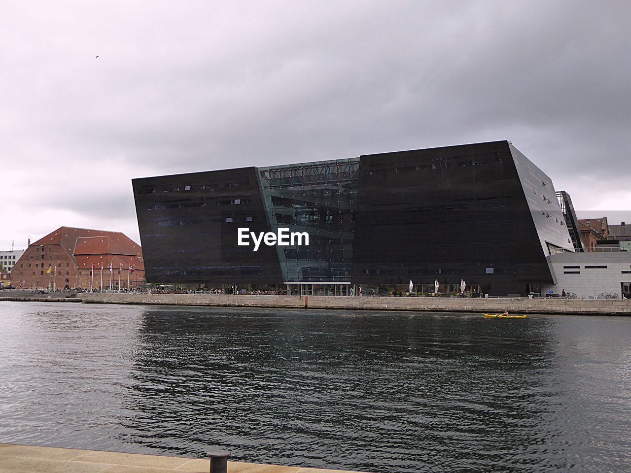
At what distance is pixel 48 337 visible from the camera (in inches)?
1571

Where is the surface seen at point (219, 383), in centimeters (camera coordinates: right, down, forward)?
(-415, 634, 2189)

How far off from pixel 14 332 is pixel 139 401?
31.4 metres

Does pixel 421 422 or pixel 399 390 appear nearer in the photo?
pixel 421 422

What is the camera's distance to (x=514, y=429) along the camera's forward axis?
50.8 feet

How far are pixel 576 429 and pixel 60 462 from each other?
14304 millimetres

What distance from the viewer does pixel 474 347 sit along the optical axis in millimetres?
34594

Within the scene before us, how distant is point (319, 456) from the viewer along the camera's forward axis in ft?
42.3

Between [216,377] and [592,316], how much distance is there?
200 feet

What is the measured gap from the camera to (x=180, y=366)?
86.2ft

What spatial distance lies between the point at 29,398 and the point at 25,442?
5.95 meters

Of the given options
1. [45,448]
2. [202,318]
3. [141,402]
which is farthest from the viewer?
[202,318]

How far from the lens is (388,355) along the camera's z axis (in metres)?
30.3

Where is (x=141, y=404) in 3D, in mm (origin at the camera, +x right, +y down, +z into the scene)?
(-6258, 6063, 18297)

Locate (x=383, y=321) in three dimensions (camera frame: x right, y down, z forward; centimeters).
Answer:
(766, 960, 5700)

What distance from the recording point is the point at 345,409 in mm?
17734

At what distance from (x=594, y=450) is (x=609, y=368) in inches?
584

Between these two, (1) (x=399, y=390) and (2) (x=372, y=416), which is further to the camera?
(1) (x=399, y=390)

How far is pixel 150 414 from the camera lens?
1698 centimetres

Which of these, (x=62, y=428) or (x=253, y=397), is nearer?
(x=62, y=428)

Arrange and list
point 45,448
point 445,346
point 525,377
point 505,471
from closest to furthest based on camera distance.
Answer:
point 45,448, point 505,471, point 525,377, point 445,346

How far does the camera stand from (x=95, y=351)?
1270 inches

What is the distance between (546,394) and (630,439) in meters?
5.64
